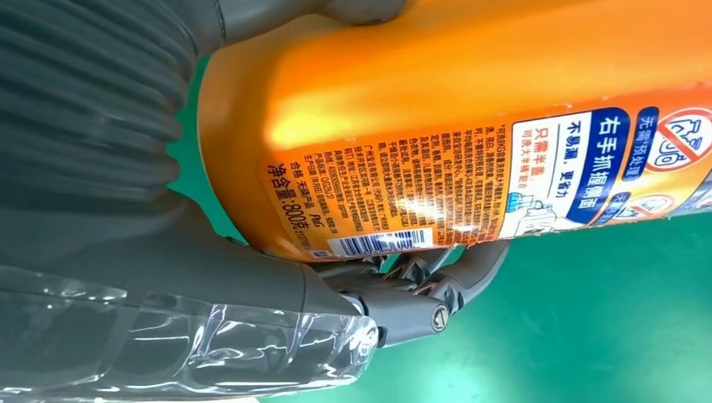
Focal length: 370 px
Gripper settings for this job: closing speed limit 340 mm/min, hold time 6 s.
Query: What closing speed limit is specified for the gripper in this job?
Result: 340 mm/min
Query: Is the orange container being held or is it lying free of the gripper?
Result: The orange container is being held by the gripper.
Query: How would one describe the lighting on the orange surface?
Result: Bright, with glare
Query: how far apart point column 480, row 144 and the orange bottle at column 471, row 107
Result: 0.9cm
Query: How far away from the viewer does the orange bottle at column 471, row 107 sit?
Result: 8.5cm
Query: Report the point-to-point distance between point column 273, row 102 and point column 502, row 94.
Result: 5.4cm
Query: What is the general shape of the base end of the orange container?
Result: The base end of the orange container is rounded.
